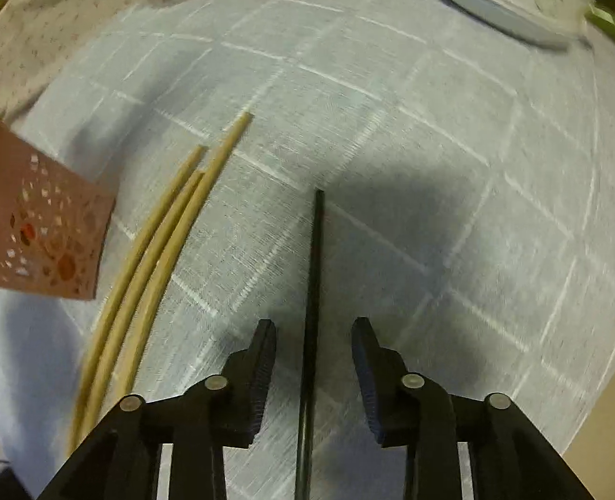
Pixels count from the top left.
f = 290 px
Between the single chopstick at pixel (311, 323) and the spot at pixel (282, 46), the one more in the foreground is the single chopstick at pixel (311, 323).
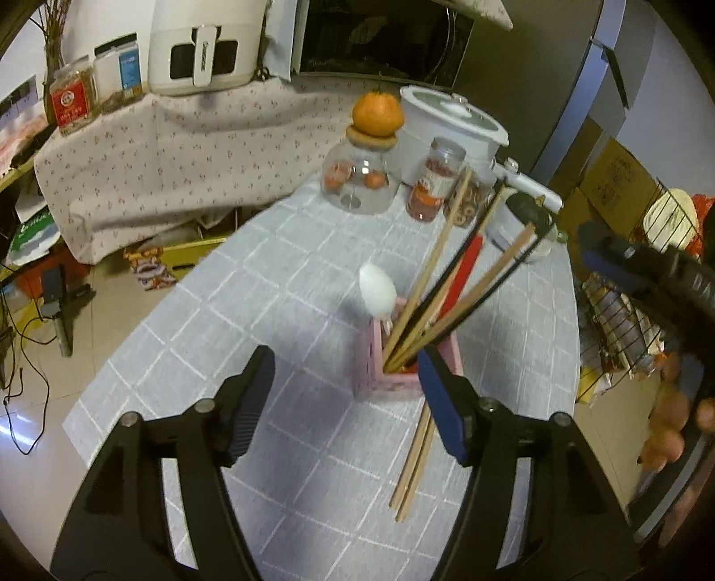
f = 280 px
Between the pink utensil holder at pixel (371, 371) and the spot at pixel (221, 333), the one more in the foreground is the pink utensil holder at pixel (371, 371).
